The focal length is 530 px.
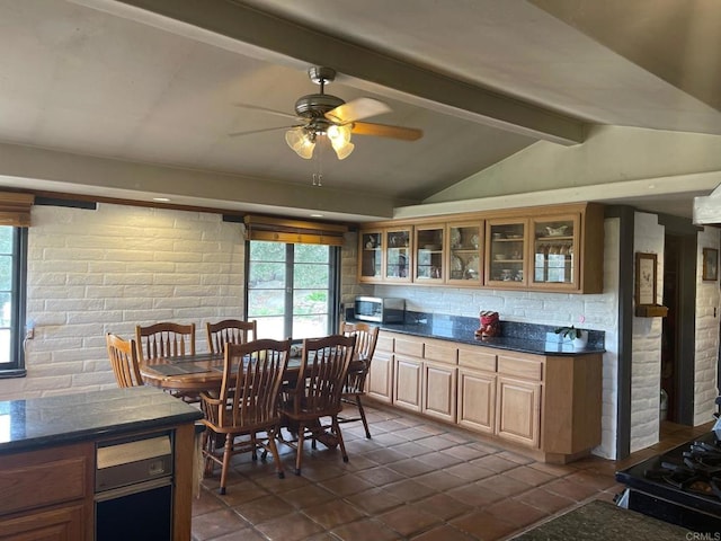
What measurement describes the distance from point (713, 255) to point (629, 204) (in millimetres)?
1837

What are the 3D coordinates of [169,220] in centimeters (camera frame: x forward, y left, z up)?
(462, 166, 44)

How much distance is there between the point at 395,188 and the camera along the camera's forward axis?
521 cm

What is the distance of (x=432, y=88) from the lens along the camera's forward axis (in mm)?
2826

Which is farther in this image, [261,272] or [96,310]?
[261,272]

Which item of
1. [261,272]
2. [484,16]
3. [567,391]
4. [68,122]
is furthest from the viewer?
[261,272]

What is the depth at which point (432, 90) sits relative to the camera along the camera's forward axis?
9.27 ft

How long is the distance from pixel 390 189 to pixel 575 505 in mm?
3147

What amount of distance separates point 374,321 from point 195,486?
11.7ft

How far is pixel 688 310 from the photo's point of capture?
4.98 m

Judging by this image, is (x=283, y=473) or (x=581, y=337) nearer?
(x=283, y=473)

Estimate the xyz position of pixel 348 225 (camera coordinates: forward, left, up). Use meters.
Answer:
(5.89, 0.13, 0.49)

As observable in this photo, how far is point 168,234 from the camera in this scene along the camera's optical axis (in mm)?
4625

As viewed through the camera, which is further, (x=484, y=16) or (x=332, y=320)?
(x=332, y=320)

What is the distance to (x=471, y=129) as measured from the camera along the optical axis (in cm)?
413

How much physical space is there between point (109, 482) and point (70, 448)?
0.61ft

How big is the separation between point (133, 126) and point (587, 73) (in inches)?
105

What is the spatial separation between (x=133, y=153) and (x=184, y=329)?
1.40m

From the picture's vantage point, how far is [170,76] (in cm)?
291

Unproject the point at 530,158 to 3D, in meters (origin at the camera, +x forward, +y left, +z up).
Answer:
(4.49, -1.43, 0.95)

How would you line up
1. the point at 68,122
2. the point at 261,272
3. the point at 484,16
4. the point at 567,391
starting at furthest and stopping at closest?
the point at 261,272 → the point at 567,391 → the point at 68,122 → the point at 484,16

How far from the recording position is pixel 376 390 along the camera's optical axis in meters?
5.31

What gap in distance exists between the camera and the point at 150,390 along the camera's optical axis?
93.4 inches
